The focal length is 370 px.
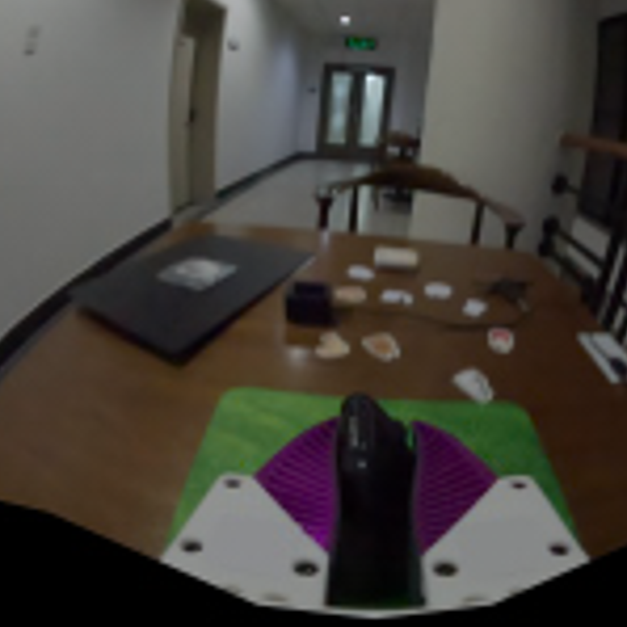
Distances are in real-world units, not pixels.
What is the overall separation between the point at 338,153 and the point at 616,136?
4814 mm

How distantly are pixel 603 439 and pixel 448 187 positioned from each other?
1.092 metres

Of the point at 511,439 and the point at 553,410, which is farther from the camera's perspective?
the point at 553,410

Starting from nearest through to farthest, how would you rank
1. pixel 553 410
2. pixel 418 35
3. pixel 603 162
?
pixel 553 410
pixel 603 162
pixel 418 35

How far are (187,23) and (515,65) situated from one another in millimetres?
2816

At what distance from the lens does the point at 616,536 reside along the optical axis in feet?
0.486

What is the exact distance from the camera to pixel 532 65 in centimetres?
98.7

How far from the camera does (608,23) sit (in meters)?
2.747

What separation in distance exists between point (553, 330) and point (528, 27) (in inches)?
52.84

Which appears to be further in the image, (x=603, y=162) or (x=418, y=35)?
(x=418, y=35)

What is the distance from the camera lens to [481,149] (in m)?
1.278

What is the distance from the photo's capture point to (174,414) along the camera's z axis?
277 mm

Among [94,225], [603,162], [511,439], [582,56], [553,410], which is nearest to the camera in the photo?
[511,439]

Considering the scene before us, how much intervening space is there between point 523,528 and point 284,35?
5.694m

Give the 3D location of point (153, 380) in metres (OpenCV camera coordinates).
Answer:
(-0.148, 0.062, 0.310)

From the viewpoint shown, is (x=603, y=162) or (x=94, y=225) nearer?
(x=94, y=225)

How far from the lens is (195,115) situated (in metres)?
3.000

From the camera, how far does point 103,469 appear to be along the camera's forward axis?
21.8 cm

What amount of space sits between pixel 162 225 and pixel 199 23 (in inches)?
77.60

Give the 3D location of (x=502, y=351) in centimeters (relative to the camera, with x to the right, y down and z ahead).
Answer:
(20.1, 4.4, 35.8)

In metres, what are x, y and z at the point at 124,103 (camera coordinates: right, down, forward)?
(-1.282, -1.274, 1.822)

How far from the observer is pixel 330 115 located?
599.6 cm

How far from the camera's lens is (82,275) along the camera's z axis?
1894 mm
